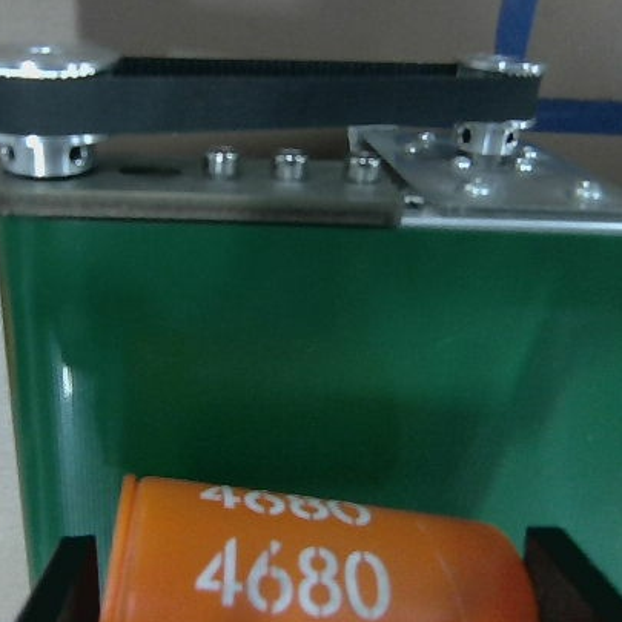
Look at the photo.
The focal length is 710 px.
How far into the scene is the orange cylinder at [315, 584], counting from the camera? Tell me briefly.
It's roughly 0.13 meters from the lens.
